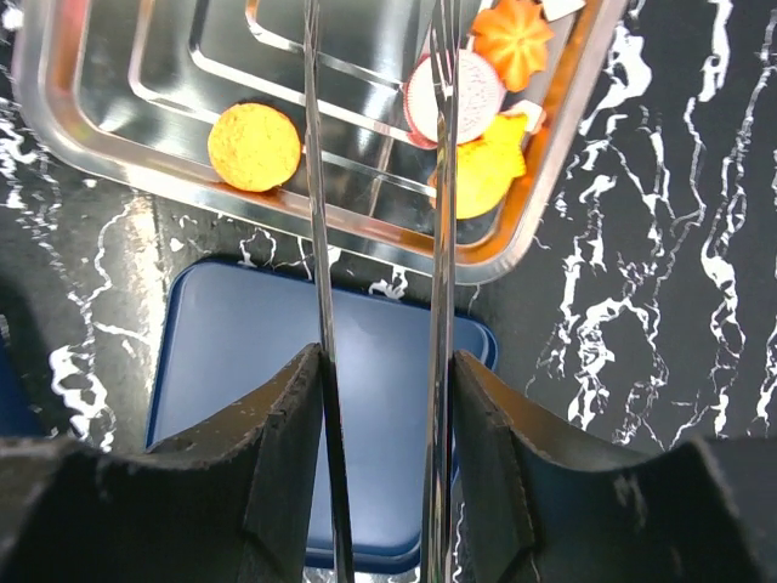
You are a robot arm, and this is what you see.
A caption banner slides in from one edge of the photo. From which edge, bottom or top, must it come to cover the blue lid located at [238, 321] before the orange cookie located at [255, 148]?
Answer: bottom
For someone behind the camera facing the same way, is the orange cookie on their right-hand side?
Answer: no
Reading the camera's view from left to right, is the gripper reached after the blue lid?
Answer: yes
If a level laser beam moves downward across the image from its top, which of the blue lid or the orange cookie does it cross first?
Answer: the orange cookie
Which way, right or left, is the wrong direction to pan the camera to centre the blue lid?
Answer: right
